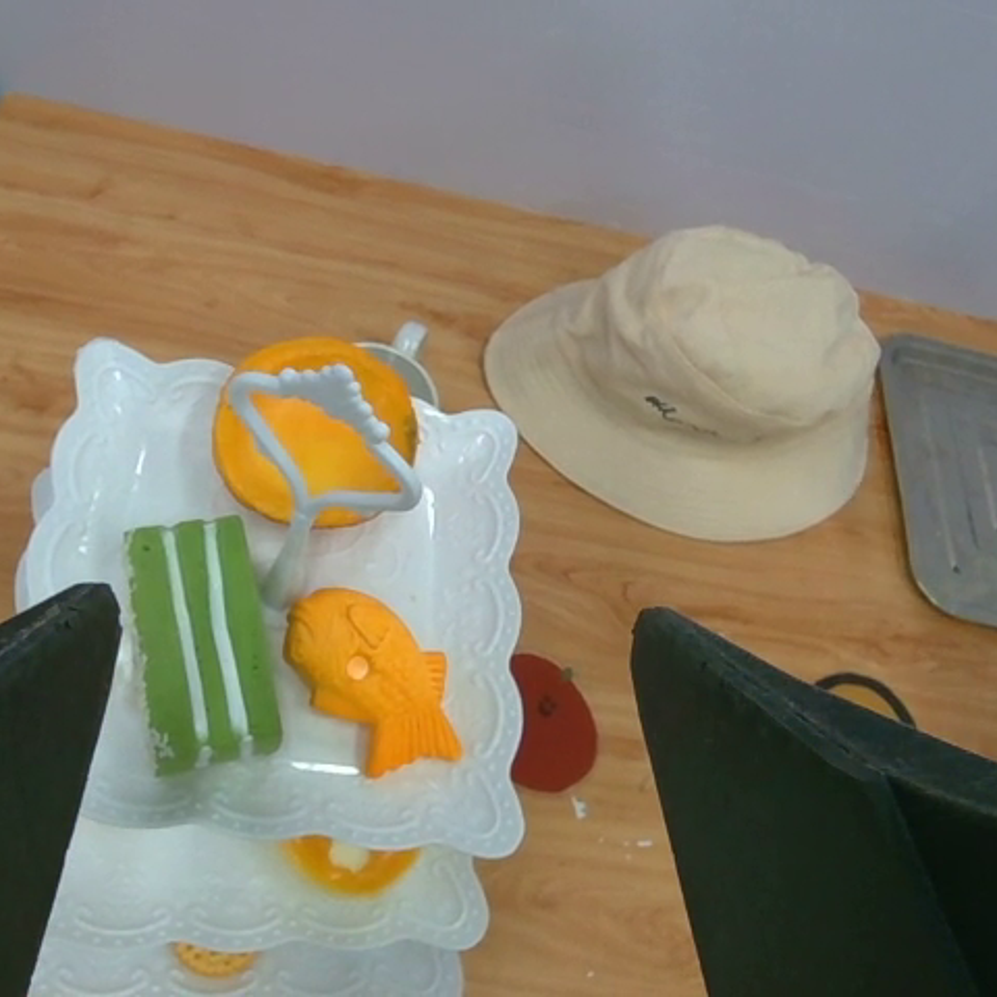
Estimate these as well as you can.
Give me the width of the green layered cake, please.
About 3.3cm

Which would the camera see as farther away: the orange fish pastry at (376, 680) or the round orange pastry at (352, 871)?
The round orange pastry

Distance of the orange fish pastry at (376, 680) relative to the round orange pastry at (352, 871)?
About 11.8cm

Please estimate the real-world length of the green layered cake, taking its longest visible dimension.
About 6.4cm

